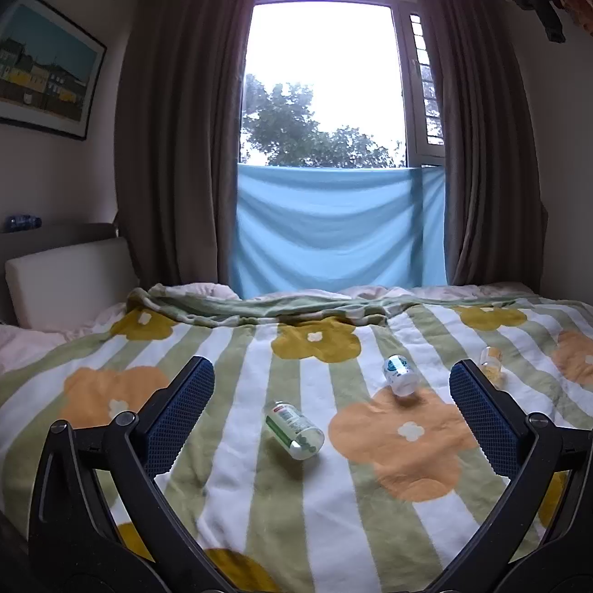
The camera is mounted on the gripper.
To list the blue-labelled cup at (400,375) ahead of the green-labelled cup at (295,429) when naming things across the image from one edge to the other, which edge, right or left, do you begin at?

Right

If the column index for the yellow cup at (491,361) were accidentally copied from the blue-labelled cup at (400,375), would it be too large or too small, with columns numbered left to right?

Too small

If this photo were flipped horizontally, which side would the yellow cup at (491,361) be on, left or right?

Left

